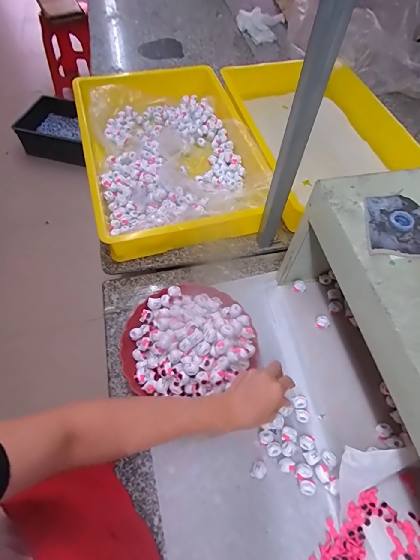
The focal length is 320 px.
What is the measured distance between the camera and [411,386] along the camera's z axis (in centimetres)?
34.0

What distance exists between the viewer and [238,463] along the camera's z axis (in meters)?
0.529

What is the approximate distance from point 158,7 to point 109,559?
6.050ft

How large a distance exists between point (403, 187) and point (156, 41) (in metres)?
1.236

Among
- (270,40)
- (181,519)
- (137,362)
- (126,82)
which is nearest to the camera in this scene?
(181,519)

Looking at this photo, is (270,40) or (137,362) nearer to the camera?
(137,362)

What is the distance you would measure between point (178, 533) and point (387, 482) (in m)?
0.337

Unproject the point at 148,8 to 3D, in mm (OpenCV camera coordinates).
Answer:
(-266, -1184, 1395)

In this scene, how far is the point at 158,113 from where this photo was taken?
3.152 ft

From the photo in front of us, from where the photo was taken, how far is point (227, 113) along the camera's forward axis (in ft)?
2.991

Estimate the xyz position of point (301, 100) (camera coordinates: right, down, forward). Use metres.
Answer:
(0.131, -0.258, 0.461)

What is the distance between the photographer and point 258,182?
751 mm

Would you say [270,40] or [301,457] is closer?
[301,457]

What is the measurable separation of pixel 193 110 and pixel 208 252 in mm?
490

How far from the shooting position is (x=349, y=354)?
23.98 inches

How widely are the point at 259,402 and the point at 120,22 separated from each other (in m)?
1.558

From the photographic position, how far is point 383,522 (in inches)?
19.03

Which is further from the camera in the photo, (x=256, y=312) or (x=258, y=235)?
(x=258, y=235)

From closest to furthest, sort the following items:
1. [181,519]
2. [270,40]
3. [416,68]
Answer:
1. [181,519]
2. [416,68]
3. [270,40]

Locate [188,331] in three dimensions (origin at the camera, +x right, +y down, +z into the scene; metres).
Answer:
(-0.039, 0.092, 0.569)

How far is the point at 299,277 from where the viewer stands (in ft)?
2.297

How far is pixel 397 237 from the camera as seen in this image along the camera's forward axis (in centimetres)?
41.0

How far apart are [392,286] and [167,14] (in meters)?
1.571
